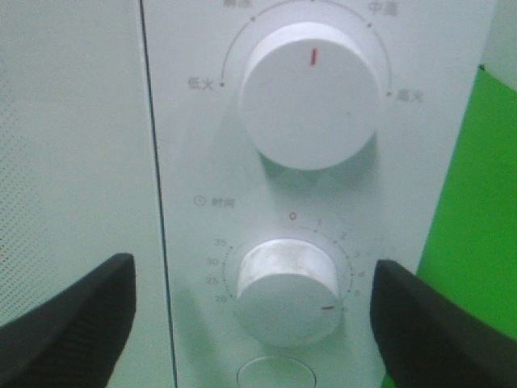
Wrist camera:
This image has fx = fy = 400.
am I lined up on the round button to within 5 centimeters
True or false?
false

vertical distance from gripper axis to the larger power knob (tool frame)?
up 5.5 centimeters

Estimate the left/right move needed to align the gripper with the larger power knob.
right 1.3 centimeters

From the tips of the fingers, how far forward along the approach axis is the round button?
approximately 3.4 centimeters

